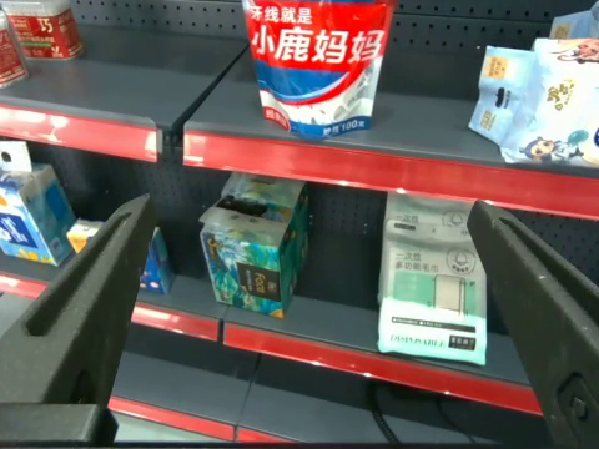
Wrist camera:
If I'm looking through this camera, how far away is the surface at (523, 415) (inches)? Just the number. 37.0
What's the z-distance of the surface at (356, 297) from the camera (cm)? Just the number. 75.3
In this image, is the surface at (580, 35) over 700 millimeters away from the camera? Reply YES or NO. NO
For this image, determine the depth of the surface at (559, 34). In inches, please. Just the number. 18.3
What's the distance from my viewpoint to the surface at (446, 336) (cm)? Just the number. 66.3
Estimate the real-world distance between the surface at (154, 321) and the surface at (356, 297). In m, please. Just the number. 0.363
